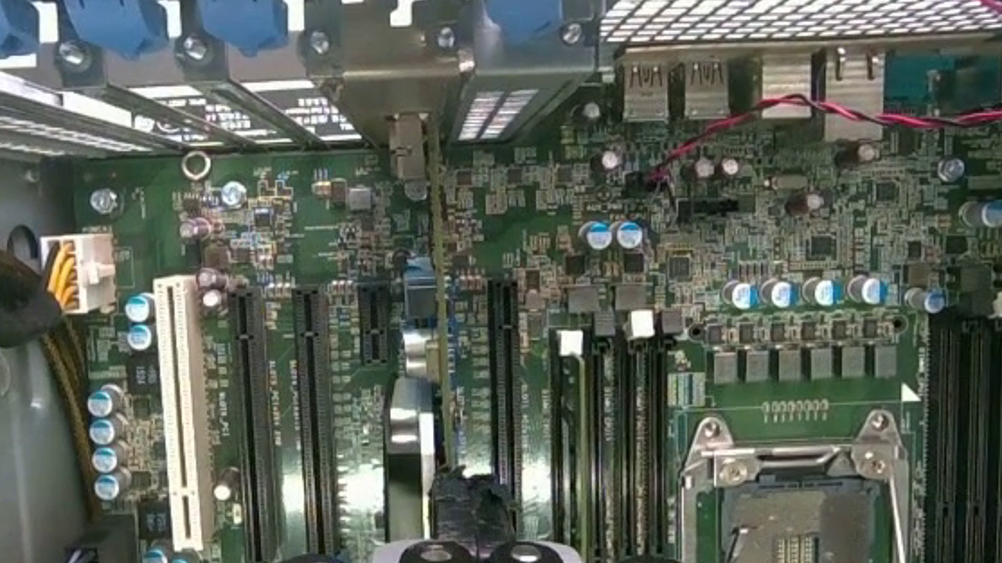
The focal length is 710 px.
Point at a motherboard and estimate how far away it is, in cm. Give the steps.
Location: (682, 360)
Edge pixels: (86, 330), (933, 370)
Apparent size = √((933 - 86)² + (370 - 330)²) = 848 px
Real size ≈ 27.6 cm
Distance from the camera = focal length × real size / apparent size = 710 × 27.6 / 848 = 23.1 cm
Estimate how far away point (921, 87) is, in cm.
21.7
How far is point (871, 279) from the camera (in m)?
0.223
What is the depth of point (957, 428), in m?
0.231
